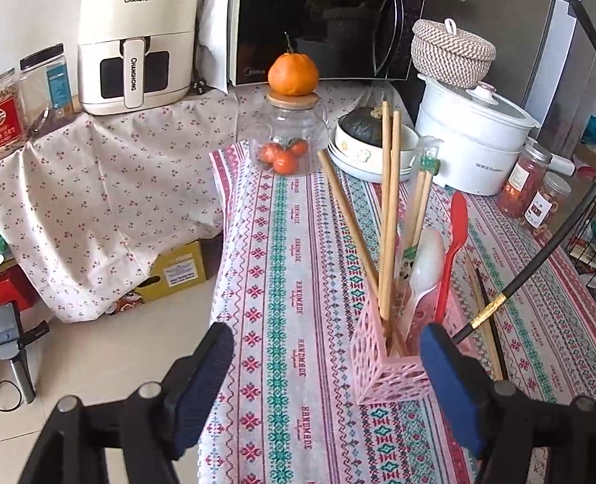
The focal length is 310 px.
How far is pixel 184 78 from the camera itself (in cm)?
50.2

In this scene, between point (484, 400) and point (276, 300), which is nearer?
point (484, 400)

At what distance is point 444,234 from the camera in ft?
1.424

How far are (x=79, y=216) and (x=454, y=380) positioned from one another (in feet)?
2.080

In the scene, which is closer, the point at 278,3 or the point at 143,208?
the point at 278,3

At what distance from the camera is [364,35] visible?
0.546 meters

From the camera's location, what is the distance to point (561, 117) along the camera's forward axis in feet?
1.920

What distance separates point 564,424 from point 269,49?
590 millimetres

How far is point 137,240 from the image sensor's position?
21.99 inches

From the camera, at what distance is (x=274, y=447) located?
0.215 m

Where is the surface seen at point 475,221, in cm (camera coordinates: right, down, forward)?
(29.8, -3.6, 46.2)

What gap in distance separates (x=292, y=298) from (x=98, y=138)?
44.8cm

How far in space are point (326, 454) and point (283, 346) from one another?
113 millimetres

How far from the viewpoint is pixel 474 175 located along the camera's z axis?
47.5cm

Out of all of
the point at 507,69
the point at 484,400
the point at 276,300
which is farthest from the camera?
the point at 507,69

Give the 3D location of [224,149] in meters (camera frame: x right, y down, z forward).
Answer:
(-0.150, -0.184, 0.589)

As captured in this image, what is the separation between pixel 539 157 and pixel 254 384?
21.46 inches

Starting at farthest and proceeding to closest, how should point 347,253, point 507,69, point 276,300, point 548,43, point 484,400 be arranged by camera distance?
point 507,69 → point 548,43 → point 347,253 → point 276,300 → point 484,400

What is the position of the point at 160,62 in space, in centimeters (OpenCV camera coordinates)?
(-24.6, -31.0, 43.5)

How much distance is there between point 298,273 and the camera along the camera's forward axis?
353 mm

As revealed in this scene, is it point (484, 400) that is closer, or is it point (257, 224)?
point (484, 400)

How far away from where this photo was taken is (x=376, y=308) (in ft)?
0.699
